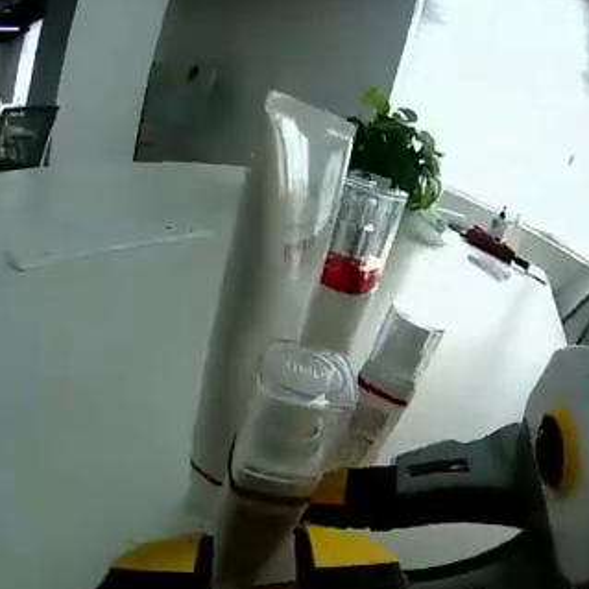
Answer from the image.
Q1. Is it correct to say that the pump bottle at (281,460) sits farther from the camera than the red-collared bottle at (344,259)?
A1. No

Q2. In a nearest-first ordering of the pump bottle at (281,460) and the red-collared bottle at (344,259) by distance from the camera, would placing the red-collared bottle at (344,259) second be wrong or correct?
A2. Correct

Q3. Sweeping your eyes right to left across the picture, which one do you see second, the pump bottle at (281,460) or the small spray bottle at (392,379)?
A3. The pump bottle

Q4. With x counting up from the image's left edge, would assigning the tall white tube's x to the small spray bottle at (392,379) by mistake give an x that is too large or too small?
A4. Too small

